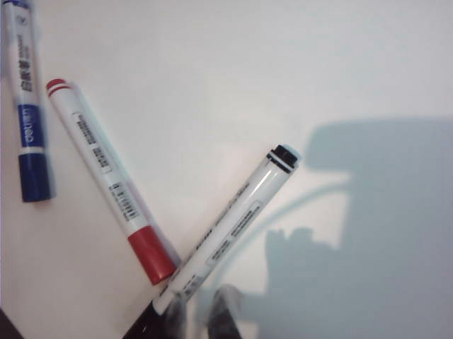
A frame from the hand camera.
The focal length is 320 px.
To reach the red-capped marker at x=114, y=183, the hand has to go left.
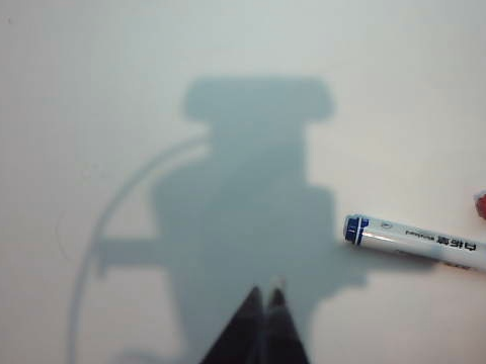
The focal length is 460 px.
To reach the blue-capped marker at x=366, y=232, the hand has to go right.
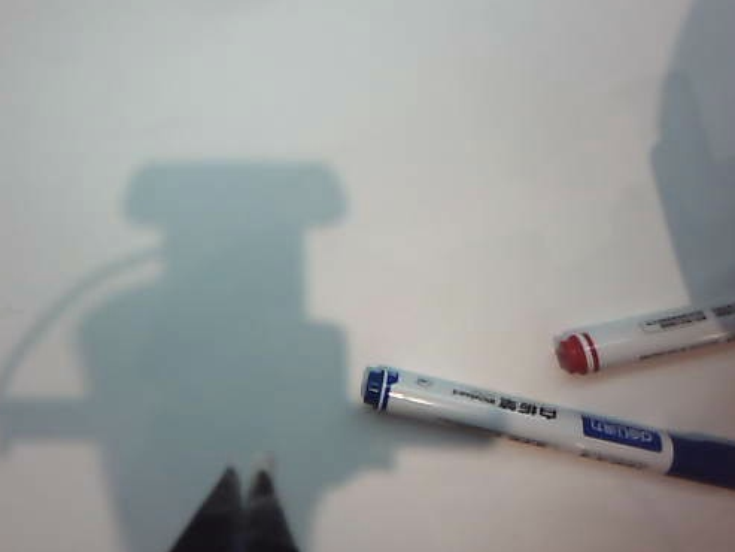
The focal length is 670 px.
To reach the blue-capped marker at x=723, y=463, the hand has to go right.
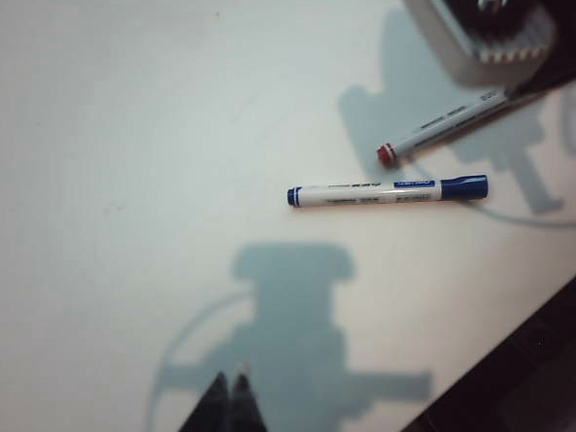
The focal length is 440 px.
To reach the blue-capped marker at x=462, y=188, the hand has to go right.
